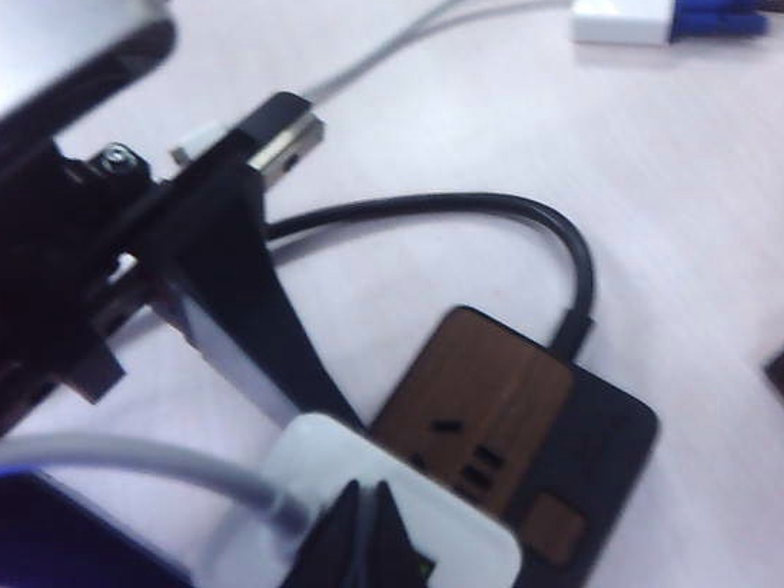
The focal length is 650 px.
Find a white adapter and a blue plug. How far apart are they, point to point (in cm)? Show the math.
White adapter: pixel (624, 5), depth ≈ 27.4 cm
Blue plug: pixel (716, 0), depth ≈ 26.6 cm
Offset in the image plane ≈ 3.5 cm
Depth offset = 27.4 − 26.6 = 0.8 cm
Total distance = √(offset in the image plane² + depth offset²) = √(3.5² + 0.8²) = 3.6 cm
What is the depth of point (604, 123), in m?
0.267
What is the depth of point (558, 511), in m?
0.178
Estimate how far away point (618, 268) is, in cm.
23.8
